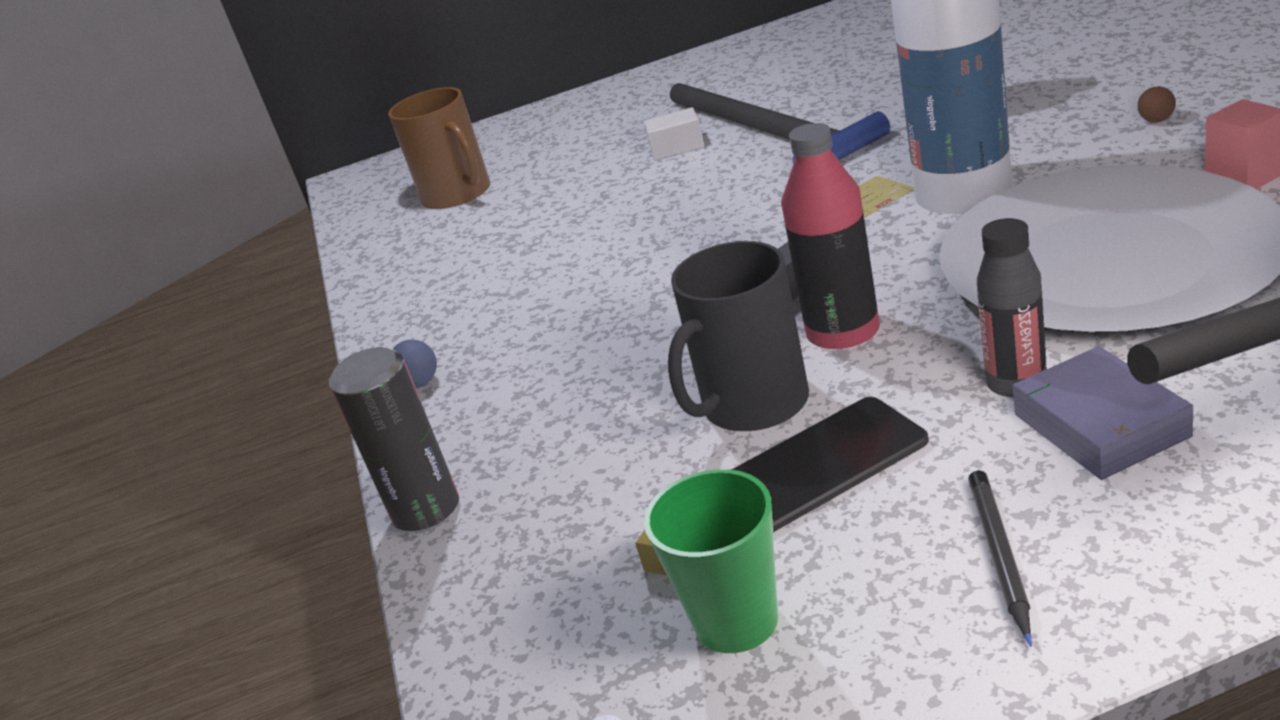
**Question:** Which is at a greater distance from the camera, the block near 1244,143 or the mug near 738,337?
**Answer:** the block

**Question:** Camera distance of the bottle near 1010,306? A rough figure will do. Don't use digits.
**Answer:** eighty centimetres

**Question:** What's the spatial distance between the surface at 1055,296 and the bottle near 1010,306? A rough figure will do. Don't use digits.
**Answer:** fifteen centimetres

